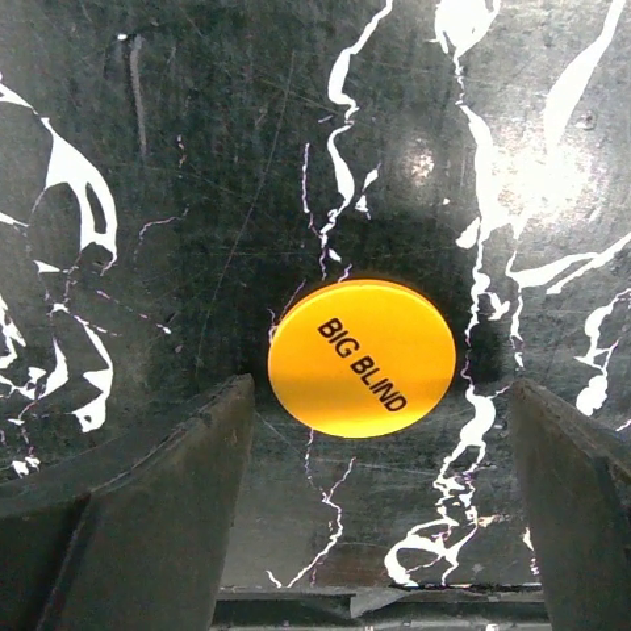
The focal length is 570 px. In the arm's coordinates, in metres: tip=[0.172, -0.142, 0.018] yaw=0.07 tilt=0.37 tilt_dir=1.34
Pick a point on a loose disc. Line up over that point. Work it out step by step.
Loose disc: pixel (362, 356)
Going straight down, the gripper lands at: (377, 388)
Offset right in the picture ≈ -0.003 m
Offset up in the picture ≈ 0.011 m
Picture right, in the arm's axes = (cos(yaw), sin(yaw)) = (cos(0.07), sin(0.07)) = (0.998, 0.070)
Picture up, in the arm's axes = (-sin(yaw), cos(yaw)) = (-0.070, 0.998)
Move = offset right * picture right + offset up * picture up = -0.003 * (0.998, 0.070) + 0.011 * (-0.070, 0.998) = (-0.004, 0.011) m
New position = tip + move = (0.172, -0.142) + (-0.004, 0.011) = (0.168, -0.131) m
Length of the move = sqrt((-0.004)^2 + 0.011^2) = 0.012 m
Already lined up (within 0.02 m)? 0.012 < 0.02, so yes
